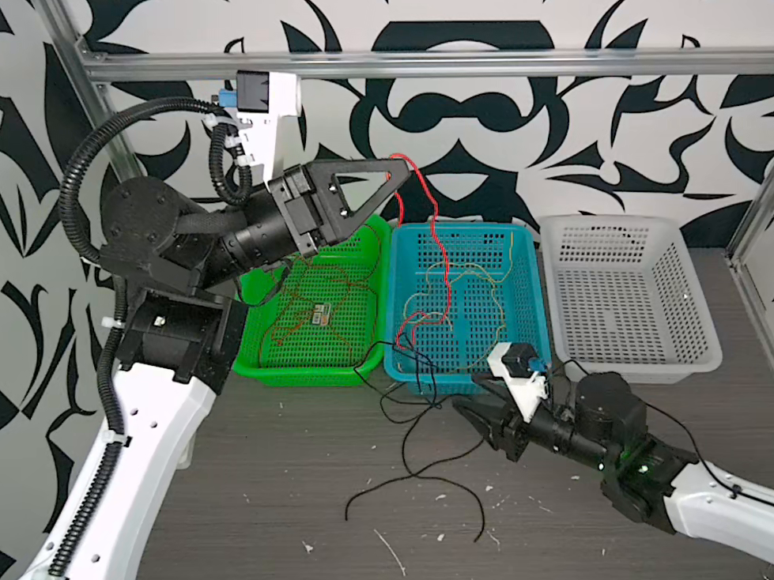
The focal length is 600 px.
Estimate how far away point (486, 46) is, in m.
0.956
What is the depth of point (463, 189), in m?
1.169
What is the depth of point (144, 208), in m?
0.411
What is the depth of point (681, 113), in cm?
104.7
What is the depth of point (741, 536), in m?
0.539
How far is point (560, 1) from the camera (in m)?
0.903
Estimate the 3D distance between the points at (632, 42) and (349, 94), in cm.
46.9
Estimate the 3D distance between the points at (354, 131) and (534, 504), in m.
0.705
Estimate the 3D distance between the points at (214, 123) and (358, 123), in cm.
62.8
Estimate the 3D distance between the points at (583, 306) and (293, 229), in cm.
80.5
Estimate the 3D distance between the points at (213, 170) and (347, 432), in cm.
60.4
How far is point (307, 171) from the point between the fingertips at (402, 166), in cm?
7.8
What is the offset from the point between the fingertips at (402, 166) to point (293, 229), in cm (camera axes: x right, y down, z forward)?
-8.1, 5.8, -4.1
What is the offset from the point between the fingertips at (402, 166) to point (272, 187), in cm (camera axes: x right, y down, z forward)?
-9.5, 2.8, -4.9
